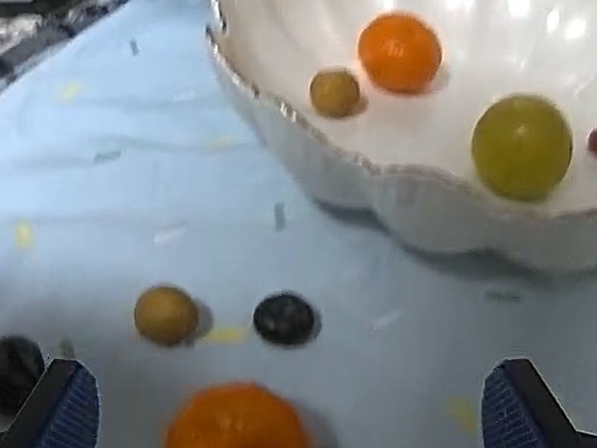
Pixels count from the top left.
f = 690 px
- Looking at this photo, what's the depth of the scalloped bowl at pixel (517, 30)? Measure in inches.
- About 16.6 in.
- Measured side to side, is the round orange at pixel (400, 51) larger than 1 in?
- yes
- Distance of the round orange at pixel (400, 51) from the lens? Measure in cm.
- Approximately 36.8 cm.
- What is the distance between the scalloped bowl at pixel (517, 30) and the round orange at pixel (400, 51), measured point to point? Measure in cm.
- About 10.6 cm, straight-line.
